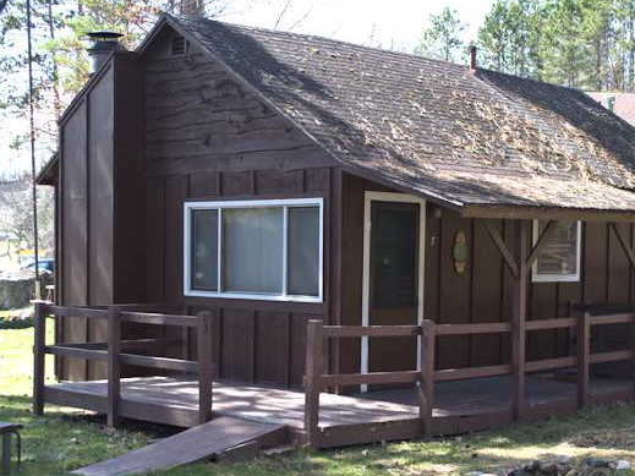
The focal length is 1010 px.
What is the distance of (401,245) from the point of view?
1130 centimetres

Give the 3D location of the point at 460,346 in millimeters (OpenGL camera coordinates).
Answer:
(1737, -1322, -12187)

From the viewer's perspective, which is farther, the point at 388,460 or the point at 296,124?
the point at 296,124

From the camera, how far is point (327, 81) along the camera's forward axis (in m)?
12.6

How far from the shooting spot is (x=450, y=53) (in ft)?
175

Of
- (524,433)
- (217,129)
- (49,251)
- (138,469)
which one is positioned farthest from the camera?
(49,251)

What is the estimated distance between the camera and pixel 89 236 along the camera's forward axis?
13.1 m

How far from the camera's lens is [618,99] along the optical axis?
35.4 meters

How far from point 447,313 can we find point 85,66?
1656cm

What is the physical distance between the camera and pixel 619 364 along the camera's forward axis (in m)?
12.3

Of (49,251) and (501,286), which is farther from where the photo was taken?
(49,251)

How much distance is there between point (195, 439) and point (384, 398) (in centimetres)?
254

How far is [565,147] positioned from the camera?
14.2 meters

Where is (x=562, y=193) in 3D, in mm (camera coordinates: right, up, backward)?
(2728, 492, -11158)

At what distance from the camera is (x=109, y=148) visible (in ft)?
42.0

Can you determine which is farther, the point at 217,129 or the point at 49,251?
the point at 49,251

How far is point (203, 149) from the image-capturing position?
12186 mm

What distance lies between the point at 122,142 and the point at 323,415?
508cm

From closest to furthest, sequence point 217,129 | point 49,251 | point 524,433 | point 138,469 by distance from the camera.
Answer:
point 138,469 < point 524,433 < point 217,129 < point 49,251

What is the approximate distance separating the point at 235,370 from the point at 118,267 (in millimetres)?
2088

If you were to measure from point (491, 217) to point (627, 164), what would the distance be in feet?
20.3

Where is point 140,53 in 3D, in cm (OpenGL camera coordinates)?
(-224, 233, -1286)

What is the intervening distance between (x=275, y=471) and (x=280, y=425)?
851 millimetres
